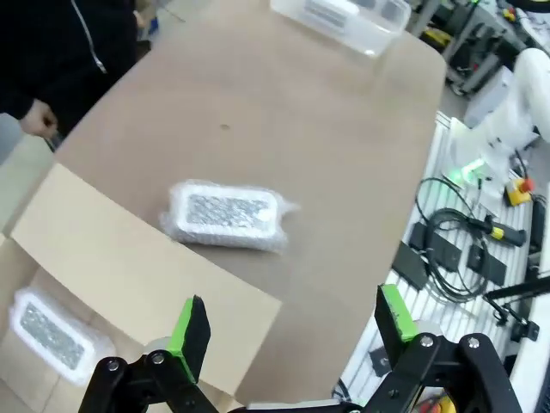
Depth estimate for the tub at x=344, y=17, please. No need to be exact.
0.62 m.
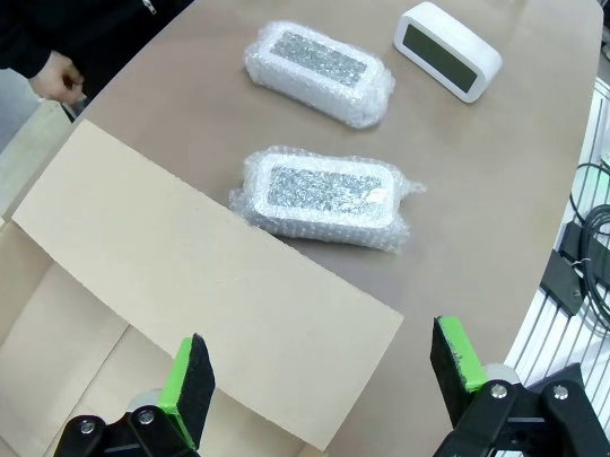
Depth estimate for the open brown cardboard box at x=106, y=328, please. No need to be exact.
0.42 m.
